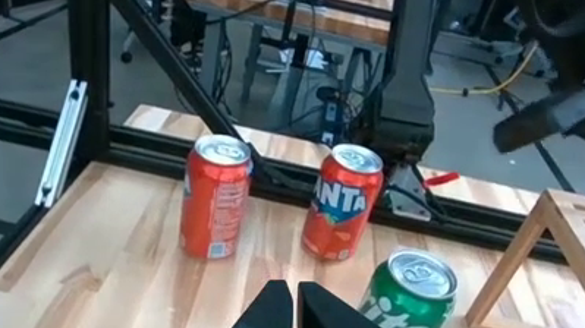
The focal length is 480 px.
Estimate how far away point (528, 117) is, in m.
0.291
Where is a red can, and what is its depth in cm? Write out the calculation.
Position in the image: (351, 179)
Opposite edges: (326, 258), (361, 146)
Apparent size = √((361 − 326)² + (258 − 146)²) = 117 px
True size ≈ 12.7 cm
Depth = focal length × true size / apparent size = 480 × 12.7 / 117 = 52.1 cm
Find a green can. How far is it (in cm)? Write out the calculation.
Position in the image: (412, 286)
Opposite edges: (376, 271), (447, 318)
Apparent size = √((447 − 376)² + (318 − 271)²) = 85 px
True size ≈ 6.1 cm
Depth = focal length × true size / apparent size = 480 × 6.1 / 85 = 34.4 cm
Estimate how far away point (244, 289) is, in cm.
48.8
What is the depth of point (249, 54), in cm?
274.7
